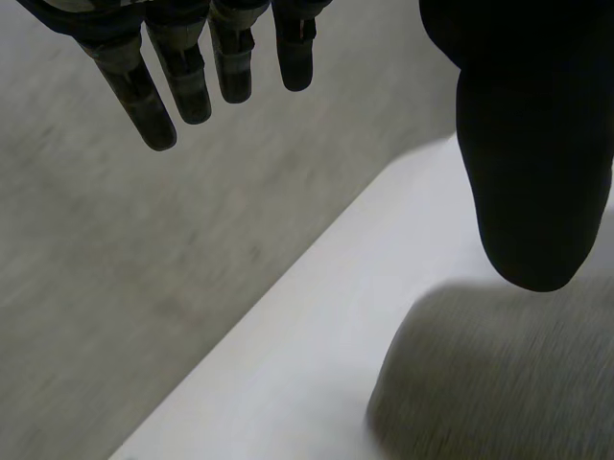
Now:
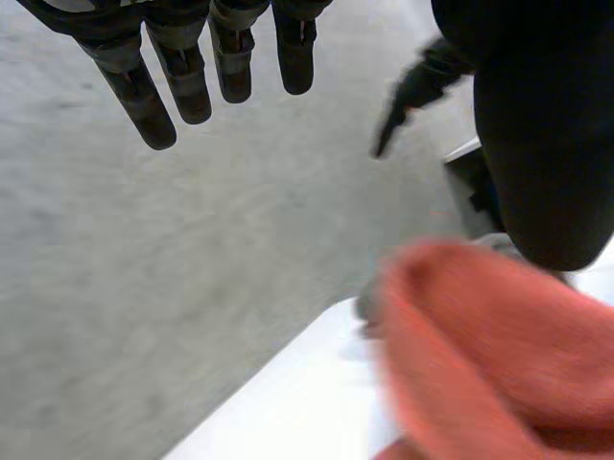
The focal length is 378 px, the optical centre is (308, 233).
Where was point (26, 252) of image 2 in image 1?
[131, 139]
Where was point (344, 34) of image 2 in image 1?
out of view
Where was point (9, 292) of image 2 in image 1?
[129, 173]
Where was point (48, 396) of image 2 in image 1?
[178, 248]
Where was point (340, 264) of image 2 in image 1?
[398, 121]
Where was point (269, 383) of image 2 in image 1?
[345, 229]
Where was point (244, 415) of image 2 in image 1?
[328, 254]
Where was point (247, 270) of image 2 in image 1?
[312, 135]
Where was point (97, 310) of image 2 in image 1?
[196, 182]
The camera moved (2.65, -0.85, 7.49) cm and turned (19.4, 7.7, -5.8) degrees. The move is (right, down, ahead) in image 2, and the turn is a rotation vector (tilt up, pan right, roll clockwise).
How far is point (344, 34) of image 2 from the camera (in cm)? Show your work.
In image 1: out of view, so can't triangulate
Estimated depth ≈ 134.5 cm
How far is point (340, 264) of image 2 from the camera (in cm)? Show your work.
In image 1: (398, 121)
Lens distortion: small
Without the rotation = (398, 121) rotated by (-19.4, -7.7, 5.8) degrees = (347, 260)
Disparity in x = 347 - 340 = 7 px, too small to triangulate
Estimated depth ≈ 95.4 cm
